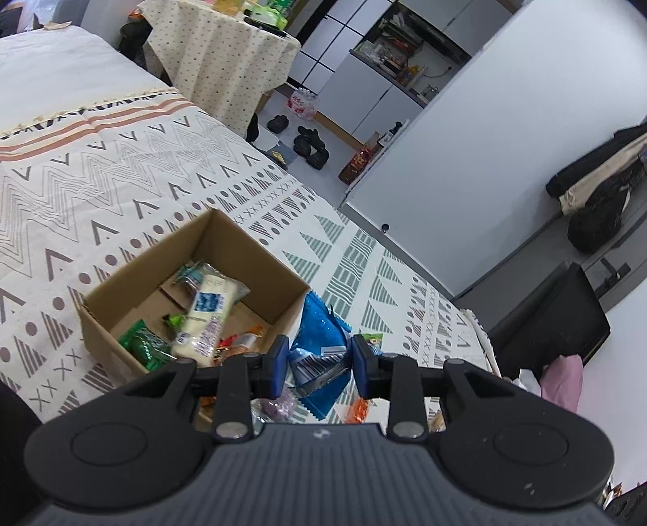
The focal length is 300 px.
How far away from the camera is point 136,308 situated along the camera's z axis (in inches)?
11.39

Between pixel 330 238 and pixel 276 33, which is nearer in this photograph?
pixel 330 238

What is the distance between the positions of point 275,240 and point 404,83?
2.752 meters

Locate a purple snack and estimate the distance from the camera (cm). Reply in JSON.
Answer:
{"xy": [277, 407], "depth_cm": 31.0}

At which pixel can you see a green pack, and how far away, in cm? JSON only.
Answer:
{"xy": [141, 344], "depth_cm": 24.0}

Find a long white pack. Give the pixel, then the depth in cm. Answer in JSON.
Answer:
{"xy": [204, 318], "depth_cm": 27.8}

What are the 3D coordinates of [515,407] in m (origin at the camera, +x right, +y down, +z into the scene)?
(0.050, 0.035, 0.059)

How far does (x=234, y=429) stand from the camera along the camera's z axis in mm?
59

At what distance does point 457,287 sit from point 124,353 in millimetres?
1850

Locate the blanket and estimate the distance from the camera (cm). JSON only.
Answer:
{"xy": [134, 189], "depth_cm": 39.2}

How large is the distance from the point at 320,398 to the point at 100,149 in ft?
1.792

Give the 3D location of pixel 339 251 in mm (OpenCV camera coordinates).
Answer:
(38, -37, 619)

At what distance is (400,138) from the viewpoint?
56.18 inches

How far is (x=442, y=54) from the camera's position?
221.7 cm

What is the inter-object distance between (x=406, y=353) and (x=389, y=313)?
0.090 m

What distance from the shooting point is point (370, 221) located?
1.713 metres

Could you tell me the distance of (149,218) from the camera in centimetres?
38.1

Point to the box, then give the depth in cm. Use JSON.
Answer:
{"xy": [121, 278], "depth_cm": 21.9}

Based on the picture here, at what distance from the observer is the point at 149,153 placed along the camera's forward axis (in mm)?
464

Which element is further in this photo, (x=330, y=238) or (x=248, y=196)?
(x=330, y=238)

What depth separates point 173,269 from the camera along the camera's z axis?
1.101 ft

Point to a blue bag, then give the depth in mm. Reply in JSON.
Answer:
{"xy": [321, 347], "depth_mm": 134}

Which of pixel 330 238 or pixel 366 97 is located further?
pixel 366 97
